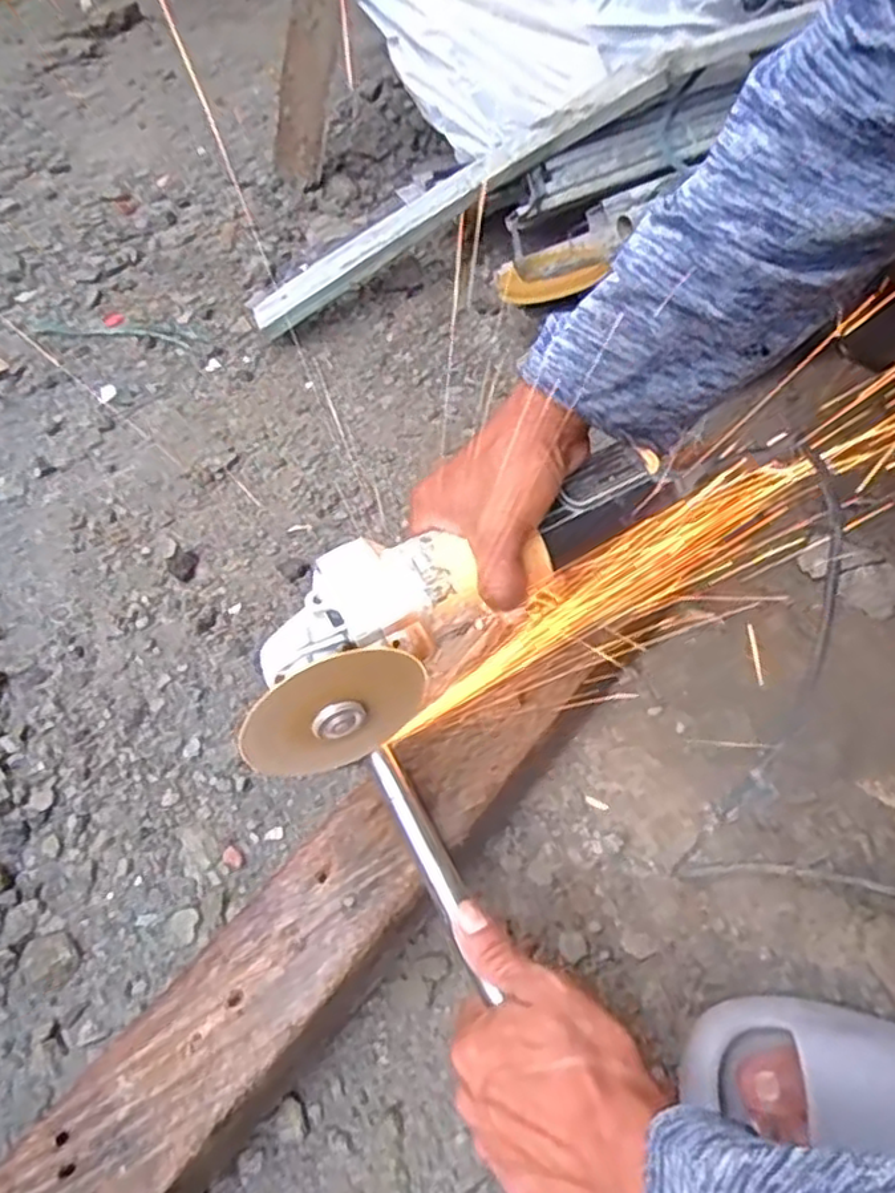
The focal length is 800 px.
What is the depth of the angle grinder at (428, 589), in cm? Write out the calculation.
Opposite edges: (252, 770), (617, 444)
Actual size ≈ 28.3 cm
Size in pixels = √((617 - 252)² + (770 - 444)²) = 489 px
Depth = focal length · actual size / size in pixels = 800 · 28.3 / 489 = 46.3 cm
